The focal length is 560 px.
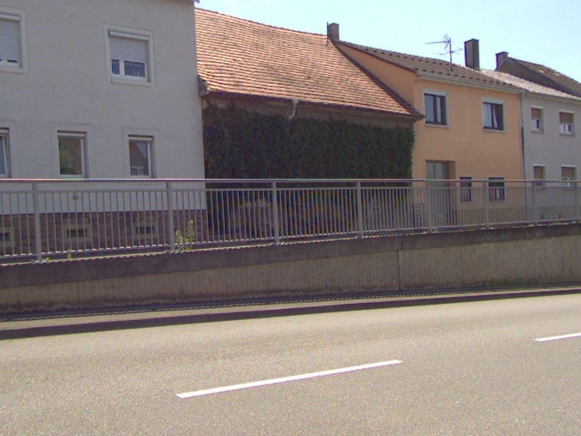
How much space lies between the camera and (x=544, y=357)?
7.35m

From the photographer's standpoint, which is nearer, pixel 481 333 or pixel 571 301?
pixel 481 333

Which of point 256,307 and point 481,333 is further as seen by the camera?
point 256,307

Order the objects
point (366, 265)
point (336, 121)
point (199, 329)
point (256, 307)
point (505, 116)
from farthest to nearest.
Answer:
point (505, 116) > point (336, 121) > point (366, 265) > point (256, 307) > point (199, 329)

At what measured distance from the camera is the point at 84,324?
7.96 m

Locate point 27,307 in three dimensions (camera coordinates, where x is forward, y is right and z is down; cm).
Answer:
(842, -417, 137)

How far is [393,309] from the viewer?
1139 centimetres

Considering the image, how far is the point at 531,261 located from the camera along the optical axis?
59.6 ft

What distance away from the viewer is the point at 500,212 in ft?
56.7

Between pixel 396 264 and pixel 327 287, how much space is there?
232 cm

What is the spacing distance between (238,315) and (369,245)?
4744 mm

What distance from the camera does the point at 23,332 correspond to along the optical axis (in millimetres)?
7364

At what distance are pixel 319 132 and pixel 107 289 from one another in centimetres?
1349

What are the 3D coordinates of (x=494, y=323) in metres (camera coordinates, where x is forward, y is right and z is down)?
(9.81, 3.24, 1.66)

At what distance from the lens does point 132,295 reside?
31.6 ft

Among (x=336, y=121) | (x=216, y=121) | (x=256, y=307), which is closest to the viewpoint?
(x=256, y=307)

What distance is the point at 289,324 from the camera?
9.11 meters

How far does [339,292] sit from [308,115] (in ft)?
33.2

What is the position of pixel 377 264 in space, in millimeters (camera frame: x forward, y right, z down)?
(13814, 1976, 1065)

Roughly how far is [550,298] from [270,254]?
7120 millimetres

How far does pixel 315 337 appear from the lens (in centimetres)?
808

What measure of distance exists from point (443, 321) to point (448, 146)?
18.9 metres

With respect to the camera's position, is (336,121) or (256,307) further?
(336,121)
